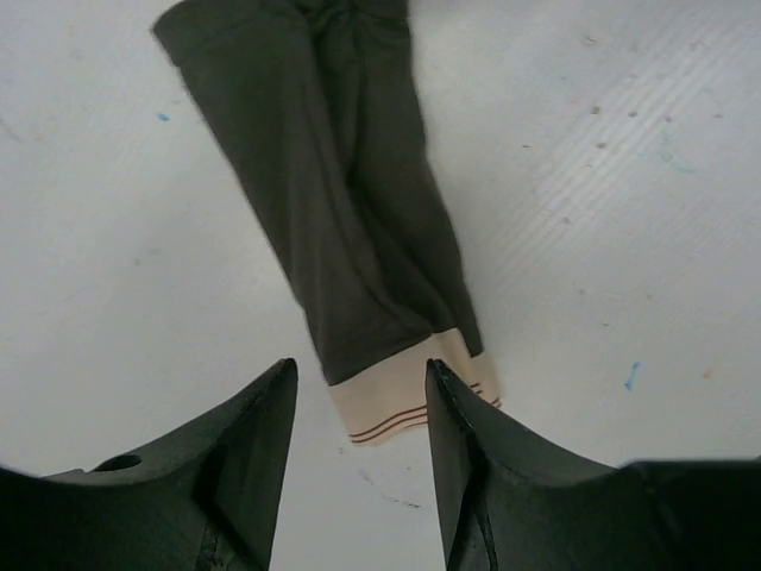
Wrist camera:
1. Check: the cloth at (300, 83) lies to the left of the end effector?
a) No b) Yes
b)
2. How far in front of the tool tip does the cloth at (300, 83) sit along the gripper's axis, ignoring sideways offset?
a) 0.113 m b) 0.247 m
a)
